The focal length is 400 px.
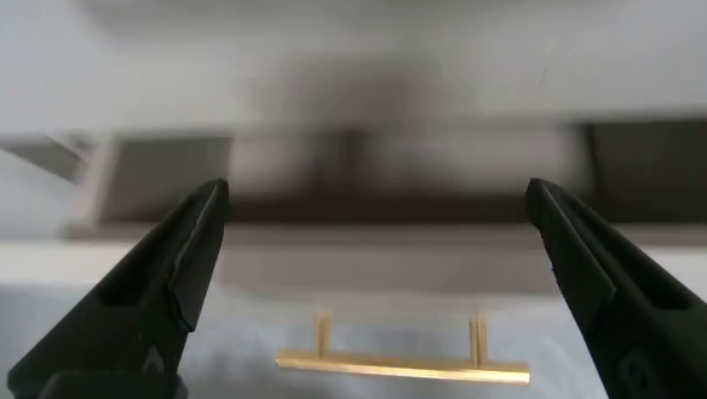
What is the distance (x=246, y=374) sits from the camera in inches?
24.99

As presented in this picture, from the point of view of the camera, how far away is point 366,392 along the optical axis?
0.592 meters

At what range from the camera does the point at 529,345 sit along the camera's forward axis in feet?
1.888

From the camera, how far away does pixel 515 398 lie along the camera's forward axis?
0.555 meters

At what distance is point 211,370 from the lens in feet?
2.123

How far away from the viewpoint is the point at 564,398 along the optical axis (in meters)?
0.545

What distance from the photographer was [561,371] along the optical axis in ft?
1.821

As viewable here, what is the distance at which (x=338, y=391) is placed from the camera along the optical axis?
600 mm
